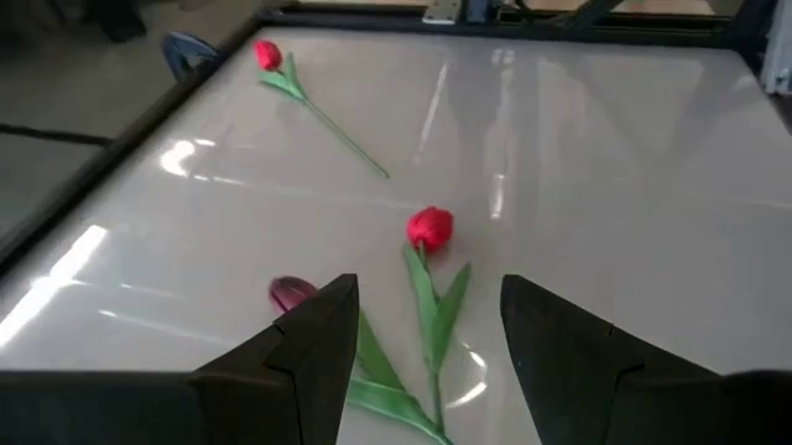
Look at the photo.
What's the distance from the claw tips to the red flower at 430,229?
A: 9.1 in
B: 15.4 in
A
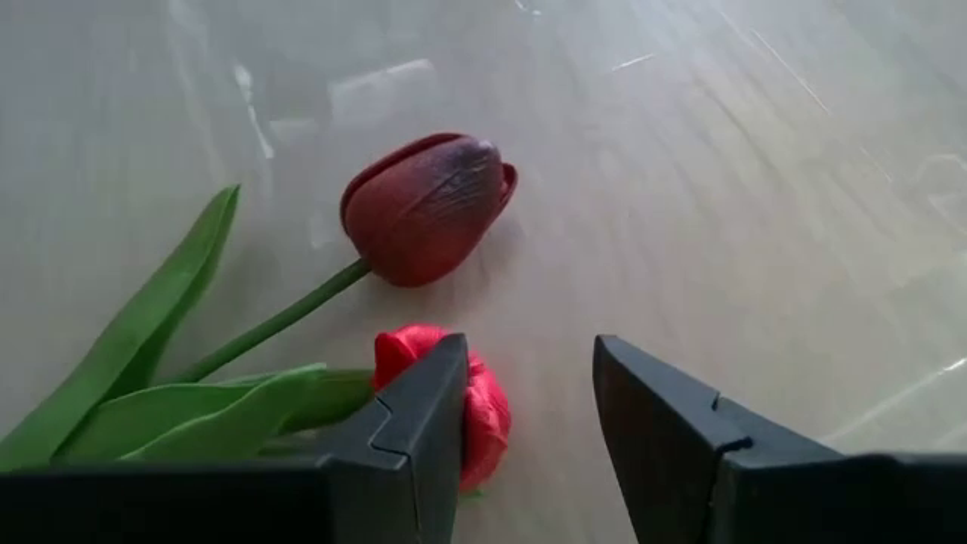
What's the distance from the claw tips to the red tulip at 484,413?
0.9 in.
